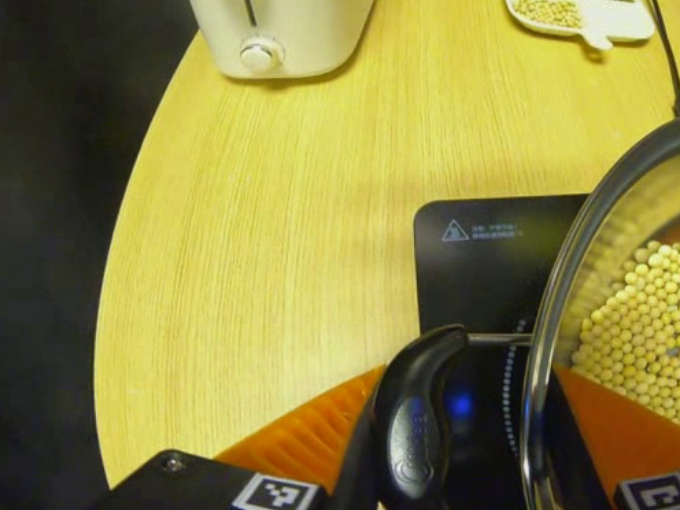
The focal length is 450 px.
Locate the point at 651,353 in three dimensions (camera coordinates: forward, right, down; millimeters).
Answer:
(79, 67, 29)

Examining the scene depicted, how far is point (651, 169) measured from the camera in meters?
0.063

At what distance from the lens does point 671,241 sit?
0.083 metres

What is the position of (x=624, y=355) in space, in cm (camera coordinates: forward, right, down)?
(8.1, 6.0, 2.9)

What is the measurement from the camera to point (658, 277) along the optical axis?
83 millimetres

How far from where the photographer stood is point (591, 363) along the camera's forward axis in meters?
0.083

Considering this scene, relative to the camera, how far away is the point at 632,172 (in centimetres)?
6.1

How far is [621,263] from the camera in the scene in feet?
0.277

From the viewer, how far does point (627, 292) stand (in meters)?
0.084

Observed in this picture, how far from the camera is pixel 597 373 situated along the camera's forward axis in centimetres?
8.2

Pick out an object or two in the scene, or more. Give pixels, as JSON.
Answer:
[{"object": "induction cooktop", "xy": [477, 243]}]
